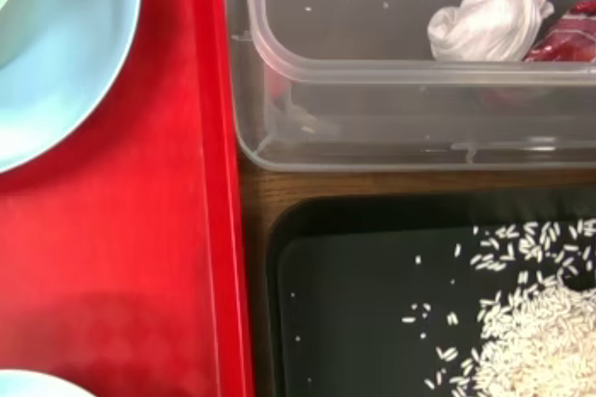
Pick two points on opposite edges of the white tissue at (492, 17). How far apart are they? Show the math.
Real size ≈ 5.0 cm
Endpoints: (431, 17), (545, 17)
Size in pixels = 545 − 431 = 114 px
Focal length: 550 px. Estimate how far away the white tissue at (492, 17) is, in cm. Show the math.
Depth = focal length × real size ÷ size in pixels = 550 × 5.0 ÷ 114 = 24.1 cm
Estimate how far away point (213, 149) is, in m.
0.266
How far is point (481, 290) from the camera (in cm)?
26.5
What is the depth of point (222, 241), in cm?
26.0
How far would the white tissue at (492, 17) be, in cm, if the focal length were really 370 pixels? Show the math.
Depth = focal length × real size ÷ size in pixels = 370 × 5.0 ÷ 114 = 16.2 cm
